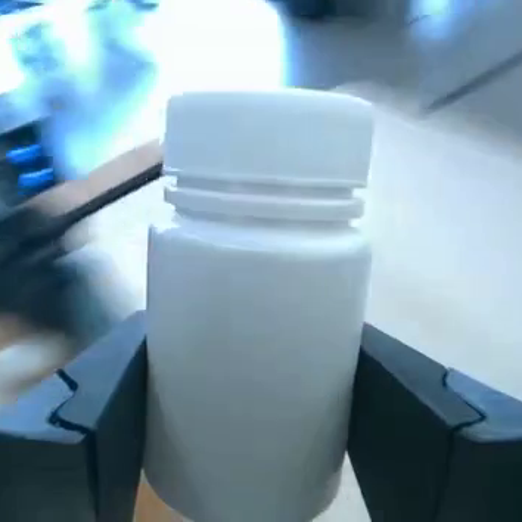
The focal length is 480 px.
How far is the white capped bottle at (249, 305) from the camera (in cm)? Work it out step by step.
Real size ≈ 3.7 cm
Endpoints: (148, 303), (364, 308)
Size in the image = √((364 - 148)² + (308 - 303)²) = 216 px
Distance = focal length · real size / size in the image = 480 · 3.7 / 216 = 8.2 cm
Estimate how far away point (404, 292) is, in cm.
42.7
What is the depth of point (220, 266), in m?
0.074
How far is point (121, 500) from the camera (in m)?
0.075
